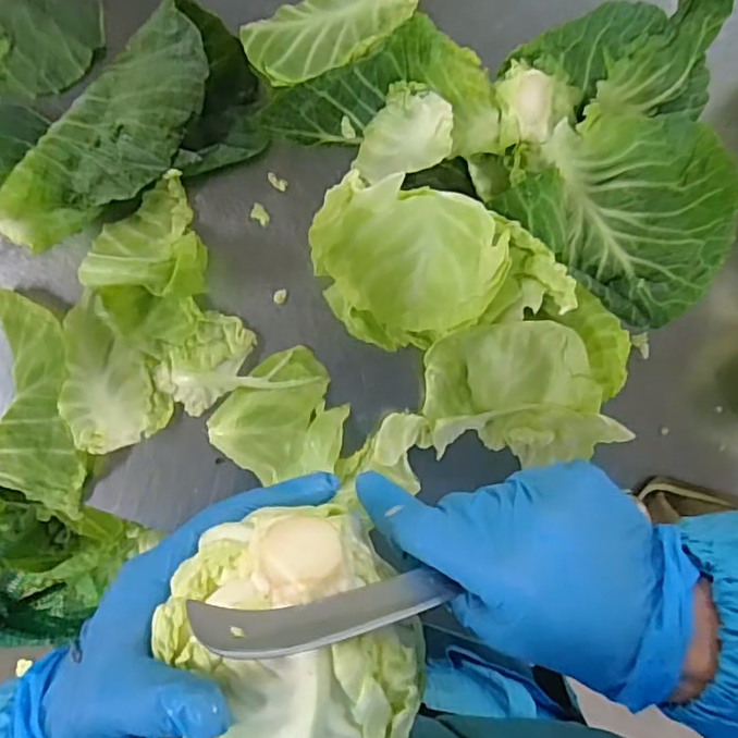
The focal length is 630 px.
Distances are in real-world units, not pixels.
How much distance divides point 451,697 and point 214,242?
35.8cm

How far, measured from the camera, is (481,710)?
0.418 m

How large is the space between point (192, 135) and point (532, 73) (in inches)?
9.35

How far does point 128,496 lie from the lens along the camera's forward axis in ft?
1.488

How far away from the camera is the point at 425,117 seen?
0.437 meters

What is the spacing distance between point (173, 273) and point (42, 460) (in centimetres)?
17.6

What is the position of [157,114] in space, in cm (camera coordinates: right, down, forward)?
(-14.1, -17.0, 41.8)

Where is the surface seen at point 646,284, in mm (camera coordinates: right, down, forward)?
(181, -55, 411)

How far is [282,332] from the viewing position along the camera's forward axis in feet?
1.495

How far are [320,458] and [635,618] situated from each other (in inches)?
10.06

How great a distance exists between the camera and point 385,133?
451 millimetres

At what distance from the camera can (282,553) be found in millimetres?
233

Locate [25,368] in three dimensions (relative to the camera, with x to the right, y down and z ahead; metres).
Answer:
(-0.244, 0.000, 0.445)

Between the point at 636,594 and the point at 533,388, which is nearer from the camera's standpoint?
the point at 636,594

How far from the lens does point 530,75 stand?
1.392 feet

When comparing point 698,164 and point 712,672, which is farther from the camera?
point 698,164

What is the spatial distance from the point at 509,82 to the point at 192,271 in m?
0.243

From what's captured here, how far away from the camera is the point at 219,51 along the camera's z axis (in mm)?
442

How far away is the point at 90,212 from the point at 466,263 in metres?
0.255

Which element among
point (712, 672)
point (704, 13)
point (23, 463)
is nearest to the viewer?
point (712, 672)

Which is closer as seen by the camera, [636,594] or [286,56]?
[636,594]

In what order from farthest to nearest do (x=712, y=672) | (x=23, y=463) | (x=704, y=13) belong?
(x=23, y=463), (x=704, y=13), (x=712, y=672)

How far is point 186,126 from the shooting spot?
1.406 feet
